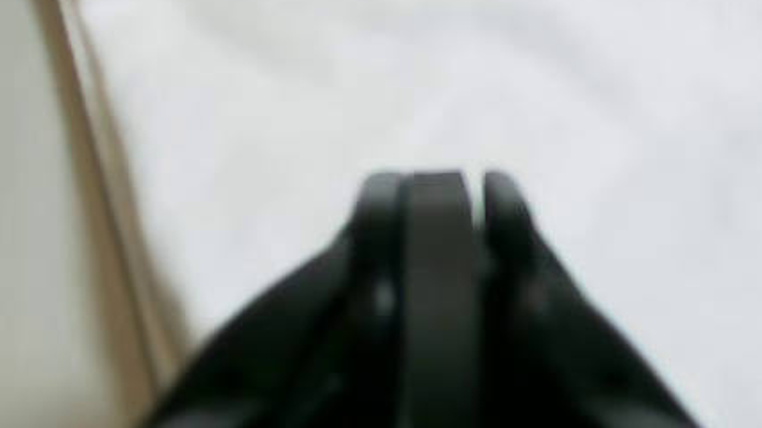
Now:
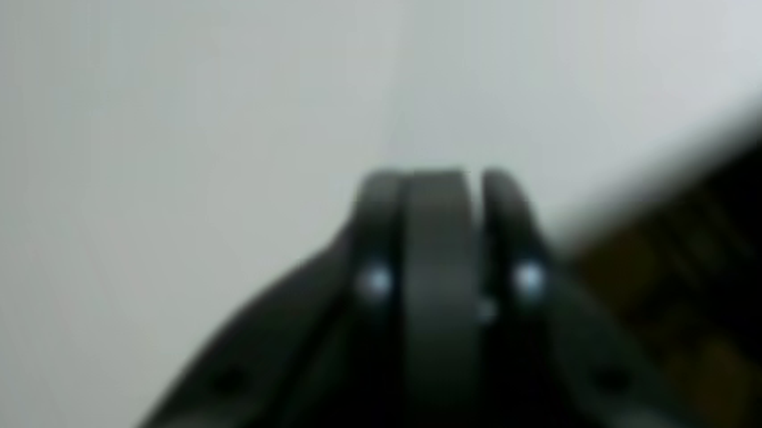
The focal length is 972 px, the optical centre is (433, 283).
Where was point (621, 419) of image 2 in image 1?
on the gripper
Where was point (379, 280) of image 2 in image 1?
on the gripper
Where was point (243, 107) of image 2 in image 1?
out of view
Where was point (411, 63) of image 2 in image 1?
out of view
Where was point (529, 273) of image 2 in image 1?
on the gripper
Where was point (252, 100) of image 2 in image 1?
out of view
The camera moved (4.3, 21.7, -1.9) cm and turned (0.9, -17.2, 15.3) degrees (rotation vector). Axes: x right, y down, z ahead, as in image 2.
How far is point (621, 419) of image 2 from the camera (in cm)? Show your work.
In image 1: it moves with the camera, so can't triangulate
Depth ≈ 8.2 cm
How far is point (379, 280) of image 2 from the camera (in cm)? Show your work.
In image 1: it moves with the camera, so can't triangulate
Depth ≈ 10.1 cm
